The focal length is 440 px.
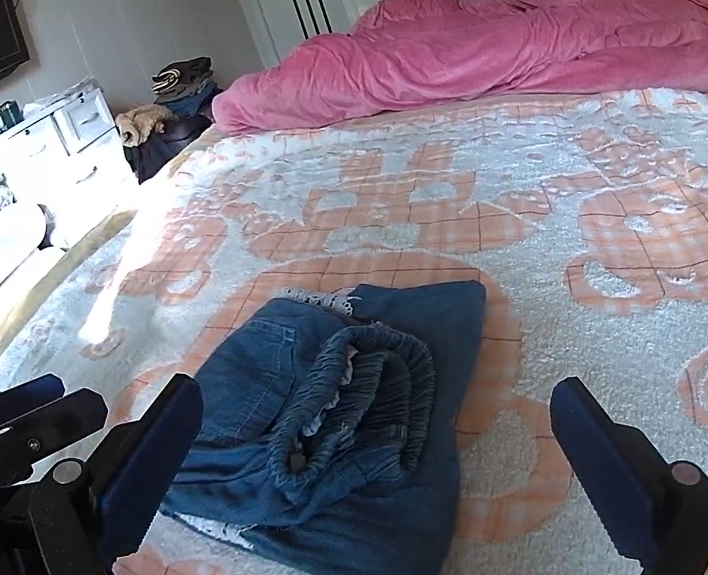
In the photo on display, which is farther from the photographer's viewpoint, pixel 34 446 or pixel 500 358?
pixel 500 358

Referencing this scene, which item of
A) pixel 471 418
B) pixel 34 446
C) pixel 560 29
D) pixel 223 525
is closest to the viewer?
pixel 34 446

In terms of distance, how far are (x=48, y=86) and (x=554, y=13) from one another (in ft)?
6.62

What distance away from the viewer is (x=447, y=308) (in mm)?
298

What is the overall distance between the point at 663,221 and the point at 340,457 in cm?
34.0

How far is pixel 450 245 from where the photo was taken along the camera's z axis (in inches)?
15.61

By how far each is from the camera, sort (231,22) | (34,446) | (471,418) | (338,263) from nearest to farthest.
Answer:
(34,446) < (471,418) < (338,263) < (231,22)

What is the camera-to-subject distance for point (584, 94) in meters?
0.62

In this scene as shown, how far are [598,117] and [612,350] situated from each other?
1.425ft

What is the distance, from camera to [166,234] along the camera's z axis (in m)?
0.62

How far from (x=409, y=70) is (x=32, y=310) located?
82.0 centimetres

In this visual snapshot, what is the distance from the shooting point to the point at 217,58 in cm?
266.9

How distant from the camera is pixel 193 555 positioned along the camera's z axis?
0.23m

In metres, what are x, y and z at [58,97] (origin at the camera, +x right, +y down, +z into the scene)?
(-1.155, -0.707, 1.262)

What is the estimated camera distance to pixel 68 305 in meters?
0.53

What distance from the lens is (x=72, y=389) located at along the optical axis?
380 millimetres

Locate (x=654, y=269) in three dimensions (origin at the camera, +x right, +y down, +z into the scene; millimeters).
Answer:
(237, -11, 284)

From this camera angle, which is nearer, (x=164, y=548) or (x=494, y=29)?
(x=164, y=548)

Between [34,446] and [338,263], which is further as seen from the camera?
[338,263]

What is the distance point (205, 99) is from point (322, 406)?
2390 millimetres

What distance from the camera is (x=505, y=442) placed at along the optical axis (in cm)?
22.8

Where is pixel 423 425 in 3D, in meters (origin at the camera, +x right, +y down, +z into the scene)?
(0.037, 0.076, 0.226)

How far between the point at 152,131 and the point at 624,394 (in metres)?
1.94
